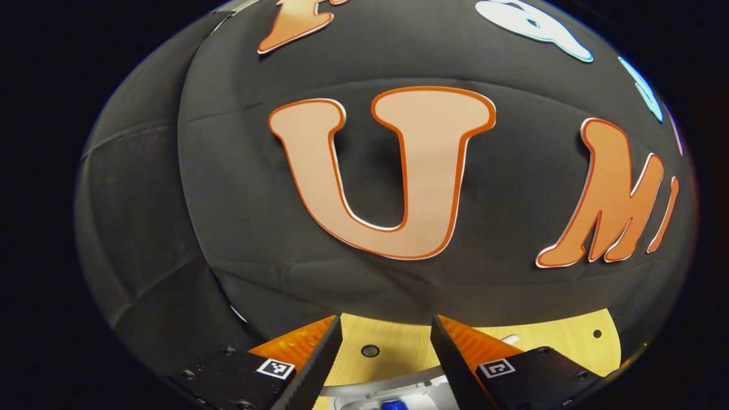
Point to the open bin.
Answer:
(384,403)

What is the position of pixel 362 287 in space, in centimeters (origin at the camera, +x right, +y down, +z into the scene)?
(-0.8, 20.2, 42.0)

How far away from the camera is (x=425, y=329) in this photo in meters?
0.471

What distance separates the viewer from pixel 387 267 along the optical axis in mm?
374

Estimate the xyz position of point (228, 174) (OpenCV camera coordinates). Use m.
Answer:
(-0.277, -0.074, 0.355)

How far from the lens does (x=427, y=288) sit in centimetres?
37.8

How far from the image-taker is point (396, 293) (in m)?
0.410

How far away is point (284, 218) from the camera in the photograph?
0.366 metres

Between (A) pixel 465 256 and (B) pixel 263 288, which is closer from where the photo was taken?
(A) pixel 465 256

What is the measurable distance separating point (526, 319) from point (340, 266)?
0.544 metres

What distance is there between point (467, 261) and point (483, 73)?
327 millimetres

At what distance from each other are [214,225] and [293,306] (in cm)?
33.3

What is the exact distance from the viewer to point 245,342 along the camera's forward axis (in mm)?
482

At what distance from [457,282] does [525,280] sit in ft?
0.477

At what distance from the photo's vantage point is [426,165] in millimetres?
233

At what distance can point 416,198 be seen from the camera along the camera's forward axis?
0.263m

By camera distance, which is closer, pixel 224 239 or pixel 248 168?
pixel 248 168
